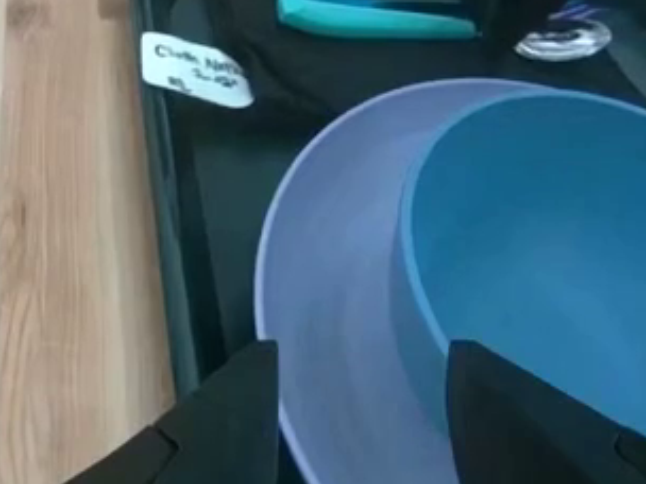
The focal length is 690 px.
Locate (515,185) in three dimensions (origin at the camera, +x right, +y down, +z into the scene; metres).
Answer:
(0.071, -0.021, 0.258)

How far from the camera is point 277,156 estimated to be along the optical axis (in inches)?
11.95

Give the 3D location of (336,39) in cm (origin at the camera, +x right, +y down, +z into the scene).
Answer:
(0.7, -10.4, 35.6)

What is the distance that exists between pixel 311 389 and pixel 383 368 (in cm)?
3.1

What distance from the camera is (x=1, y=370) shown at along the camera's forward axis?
0.222 m

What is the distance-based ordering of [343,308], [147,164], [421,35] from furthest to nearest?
[421,35] → [147,164] → [343,308]

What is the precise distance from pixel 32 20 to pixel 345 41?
0.502 ft

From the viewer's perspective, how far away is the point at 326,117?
0.318 m

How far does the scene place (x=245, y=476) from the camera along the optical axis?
0.243 ft

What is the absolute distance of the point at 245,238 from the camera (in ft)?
0.894

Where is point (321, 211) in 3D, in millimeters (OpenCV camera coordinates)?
(-1, -12, 266)

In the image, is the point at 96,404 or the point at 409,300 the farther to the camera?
the point at 96,404

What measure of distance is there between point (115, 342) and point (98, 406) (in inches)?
0.94

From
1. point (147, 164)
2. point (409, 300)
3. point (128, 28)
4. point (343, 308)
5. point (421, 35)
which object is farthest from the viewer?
point (421, 35)

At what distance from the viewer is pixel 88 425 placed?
21.9cm

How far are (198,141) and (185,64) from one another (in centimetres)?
3.7

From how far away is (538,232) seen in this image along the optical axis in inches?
10.67

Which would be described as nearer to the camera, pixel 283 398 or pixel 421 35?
pixel 283 398

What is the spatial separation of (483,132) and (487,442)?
0.162 metres

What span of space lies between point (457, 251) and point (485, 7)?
6.20 inches

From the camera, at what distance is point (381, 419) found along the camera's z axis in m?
0.237

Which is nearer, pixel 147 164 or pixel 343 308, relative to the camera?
pixel 343 308

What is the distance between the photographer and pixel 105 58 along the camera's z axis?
1.053 ft
